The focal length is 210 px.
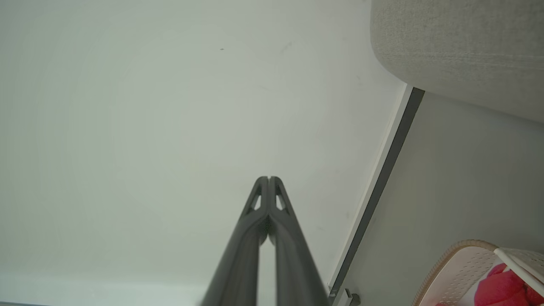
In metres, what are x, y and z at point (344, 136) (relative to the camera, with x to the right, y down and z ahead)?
(0.232, -0.105, 0.647)

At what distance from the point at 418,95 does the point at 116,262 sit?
1.300 m

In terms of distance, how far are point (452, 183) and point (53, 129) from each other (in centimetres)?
112.4

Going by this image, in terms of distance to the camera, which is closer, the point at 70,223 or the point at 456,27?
the point at 456,27

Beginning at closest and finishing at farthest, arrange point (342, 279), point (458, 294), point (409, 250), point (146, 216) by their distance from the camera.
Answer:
point (458, 294) → point (409, 250) → point (146, 216) → point (342, 279)

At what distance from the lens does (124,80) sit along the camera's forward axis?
547 mm

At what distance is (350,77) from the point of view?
56.6 cm

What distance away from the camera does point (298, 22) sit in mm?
502

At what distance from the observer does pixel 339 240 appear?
2.832 feet

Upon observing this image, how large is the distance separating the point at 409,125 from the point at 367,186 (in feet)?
0.787

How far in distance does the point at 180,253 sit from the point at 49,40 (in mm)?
798

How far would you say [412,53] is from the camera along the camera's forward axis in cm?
24.0

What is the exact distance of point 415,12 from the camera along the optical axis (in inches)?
8.30

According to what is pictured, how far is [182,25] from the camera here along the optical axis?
49.5 cm

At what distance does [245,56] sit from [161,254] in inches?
32.66

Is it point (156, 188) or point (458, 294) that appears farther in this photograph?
point (156, 188)

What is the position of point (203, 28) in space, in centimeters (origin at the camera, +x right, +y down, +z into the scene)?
(-16.5, -34.7, 50.0)

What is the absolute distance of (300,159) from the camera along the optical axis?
0.680 m

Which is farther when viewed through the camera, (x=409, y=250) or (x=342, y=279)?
(x=342, y=279)

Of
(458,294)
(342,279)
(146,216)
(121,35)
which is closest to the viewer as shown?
(458,294)

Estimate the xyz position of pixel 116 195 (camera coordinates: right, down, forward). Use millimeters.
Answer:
(-544, 89, 721)

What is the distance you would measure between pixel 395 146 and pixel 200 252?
84.2cm

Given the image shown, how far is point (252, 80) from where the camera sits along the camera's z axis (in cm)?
56.3
